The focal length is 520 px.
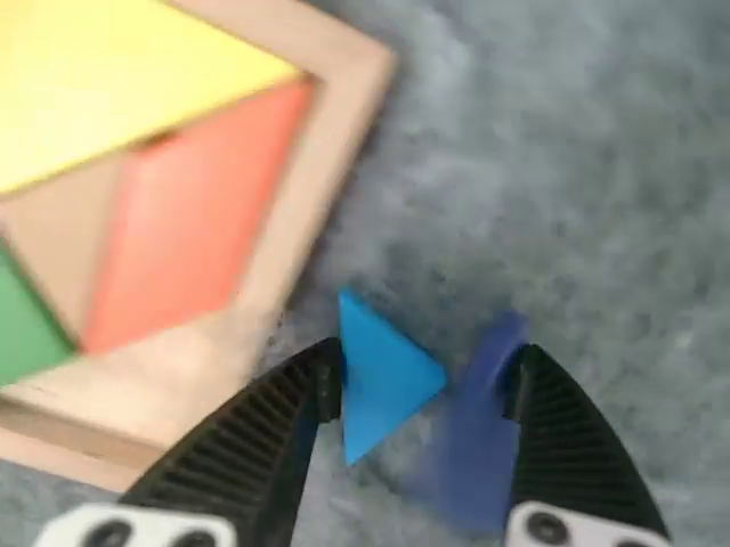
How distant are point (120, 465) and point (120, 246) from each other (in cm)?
5.7

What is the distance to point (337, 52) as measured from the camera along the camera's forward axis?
0.091m

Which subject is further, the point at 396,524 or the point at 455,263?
the point at 396,524

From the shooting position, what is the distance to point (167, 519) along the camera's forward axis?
0.072 metres

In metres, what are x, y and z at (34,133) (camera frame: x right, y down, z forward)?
(-0.060, -0.025, 0.096)

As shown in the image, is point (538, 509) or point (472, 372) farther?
point (472, 372)

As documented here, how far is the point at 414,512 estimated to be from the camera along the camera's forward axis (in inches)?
5.71

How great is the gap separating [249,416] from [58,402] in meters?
0.062

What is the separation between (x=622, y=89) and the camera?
0.102 m

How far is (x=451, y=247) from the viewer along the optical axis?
0.376ft

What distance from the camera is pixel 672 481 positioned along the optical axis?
141 millimetres

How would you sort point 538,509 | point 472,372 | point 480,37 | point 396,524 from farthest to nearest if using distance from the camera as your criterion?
point 396,524, point 472,372, point 480,37, point 538,509

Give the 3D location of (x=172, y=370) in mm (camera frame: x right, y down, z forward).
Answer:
(-44, 25, 123)

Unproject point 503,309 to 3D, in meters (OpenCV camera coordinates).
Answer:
(0.034, 0.010, 0.121)

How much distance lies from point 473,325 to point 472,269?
0.58 inches

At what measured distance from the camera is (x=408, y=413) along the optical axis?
0.124m

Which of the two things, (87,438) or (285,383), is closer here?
(285,383)

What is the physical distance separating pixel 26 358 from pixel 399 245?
8.5cm

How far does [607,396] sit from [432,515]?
5.8cm

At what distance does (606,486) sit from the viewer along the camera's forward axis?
0.081 meters

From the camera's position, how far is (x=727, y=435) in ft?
0.443

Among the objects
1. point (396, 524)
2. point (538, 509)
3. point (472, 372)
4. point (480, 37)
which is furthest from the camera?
point (396, 524)

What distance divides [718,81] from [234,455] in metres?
0.115
